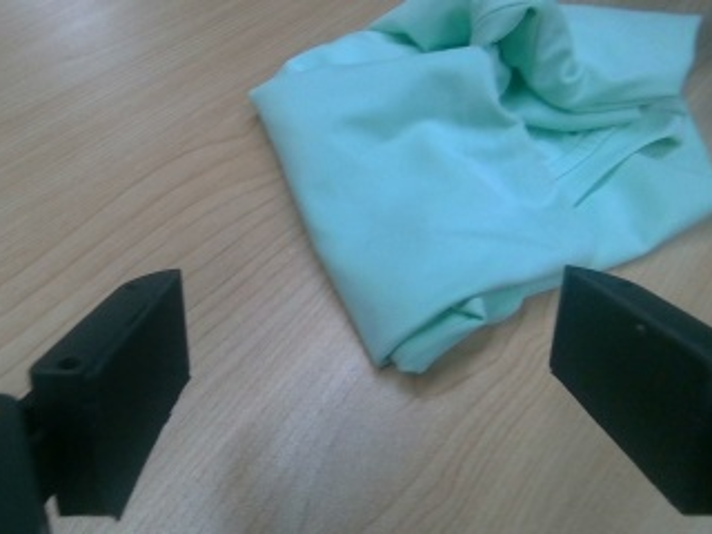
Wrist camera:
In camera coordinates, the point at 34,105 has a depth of 20.4cm.
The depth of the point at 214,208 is 17.6cm.
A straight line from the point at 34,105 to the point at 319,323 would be 17.0cm long.
